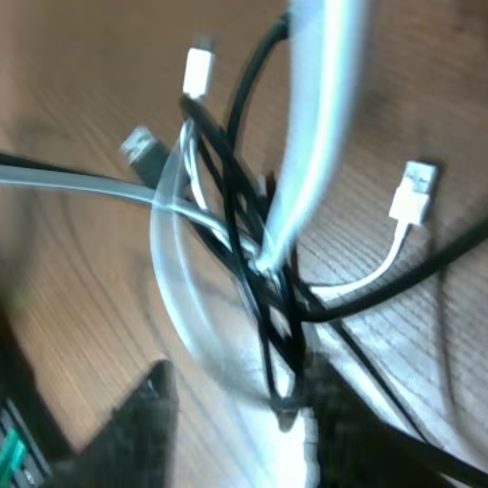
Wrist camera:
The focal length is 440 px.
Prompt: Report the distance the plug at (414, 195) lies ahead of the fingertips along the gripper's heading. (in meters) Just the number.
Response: 0.112

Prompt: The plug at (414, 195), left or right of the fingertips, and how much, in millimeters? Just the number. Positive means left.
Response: -80

